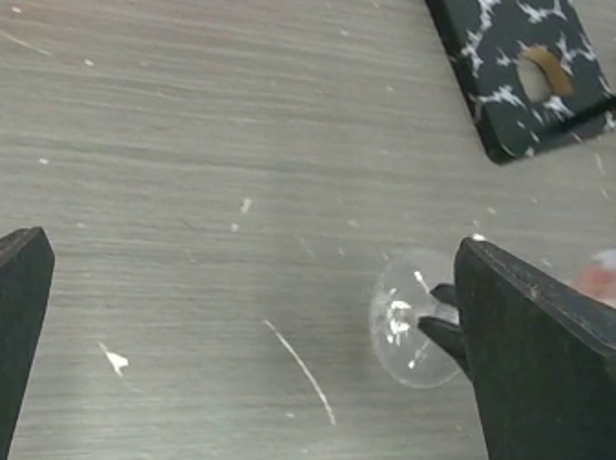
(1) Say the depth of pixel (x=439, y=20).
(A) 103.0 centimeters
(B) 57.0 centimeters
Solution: B
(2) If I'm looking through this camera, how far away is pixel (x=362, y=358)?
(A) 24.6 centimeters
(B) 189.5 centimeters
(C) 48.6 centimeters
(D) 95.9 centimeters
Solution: C
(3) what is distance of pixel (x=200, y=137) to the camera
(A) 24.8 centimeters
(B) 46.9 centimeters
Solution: B
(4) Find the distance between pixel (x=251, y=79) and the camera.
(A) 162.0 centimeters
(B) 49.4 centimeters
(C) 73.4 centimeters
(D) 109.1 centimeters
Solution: B
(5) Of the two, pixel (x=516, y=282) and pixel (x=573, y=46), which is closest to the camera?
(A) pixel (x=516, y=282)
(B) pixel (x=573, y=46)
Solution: A
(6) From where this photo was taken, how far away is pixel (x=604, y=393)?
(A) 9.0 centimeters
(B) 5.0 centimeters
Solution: A
